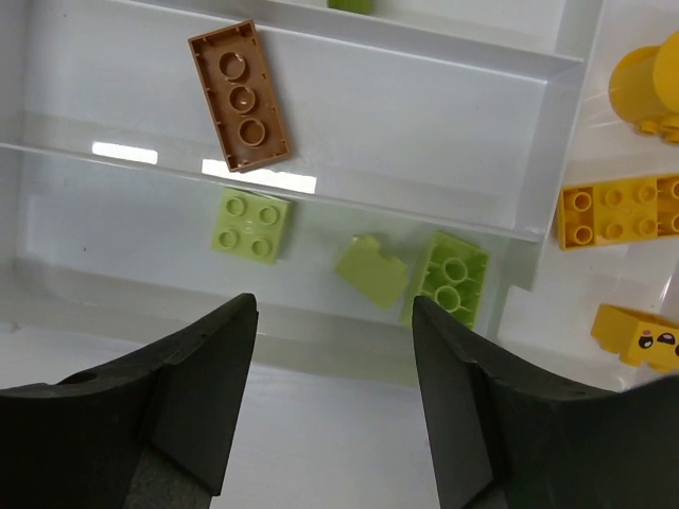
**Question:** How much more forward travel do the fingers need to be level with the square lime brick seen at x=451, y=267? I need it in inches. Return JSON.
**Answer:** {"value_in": 1.7}

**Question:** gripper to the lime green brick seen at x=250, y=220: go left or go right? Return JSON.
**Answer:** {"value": "left"}

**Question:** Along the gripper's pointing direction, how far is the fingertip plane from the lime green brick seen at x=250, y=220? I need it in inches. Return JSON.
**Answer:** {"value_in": 2.4}

